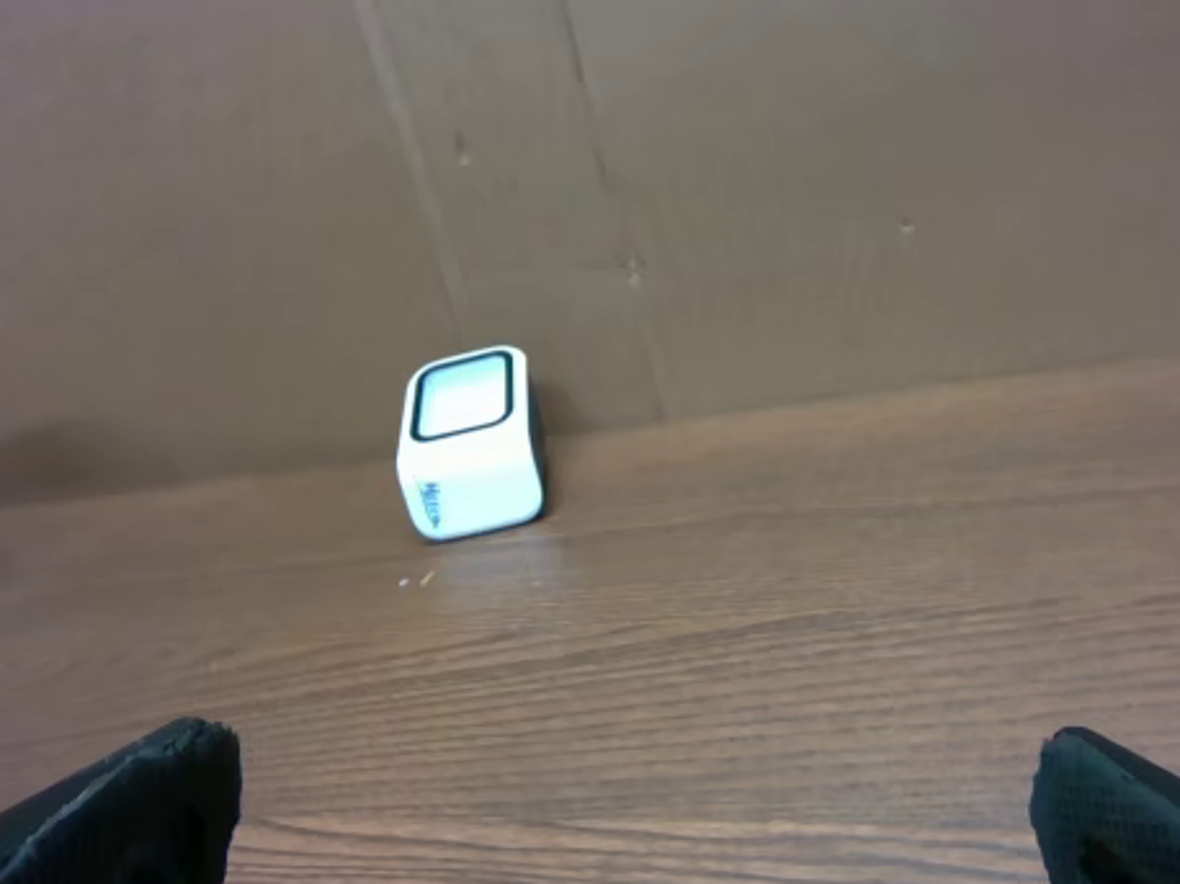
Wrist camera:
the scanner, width 91 mm
